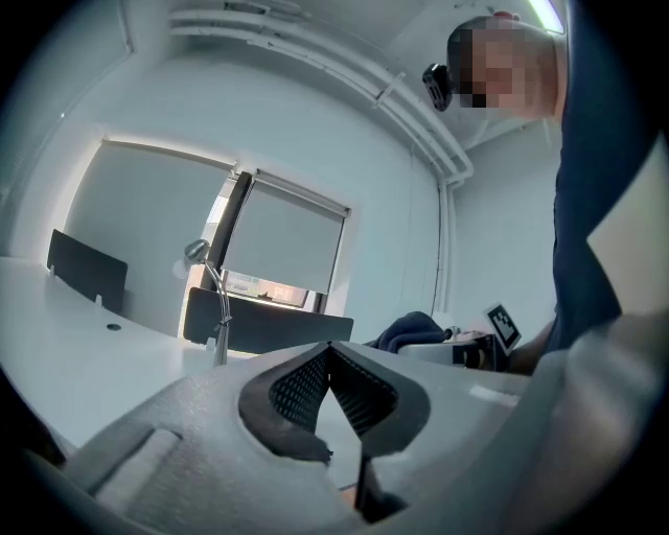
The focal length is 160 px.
camera-nearest of the spot at (342, 147) and the spot at (423, 156) ... spot at (342, 147)
camera-nearest of the spot at (331, 252) and the spot at (423, 209) ... spot at (331, 252)
camera-nearest of the spot at (415, 154) and the spot at (352, 229) ... spot at (352, 229)
distance the spot at (297, 240) to the spot at (342, 147) (centimeters) ... 79
Euclidean the spot at (423, 156)–the spot at (415, 154) (centimeters) ... 11
distance between the spot at (423, 209) and the spot at (331, 252) (centimeters) ... 112
the spot at (297, 240) range from camera (centimeters) ... 100
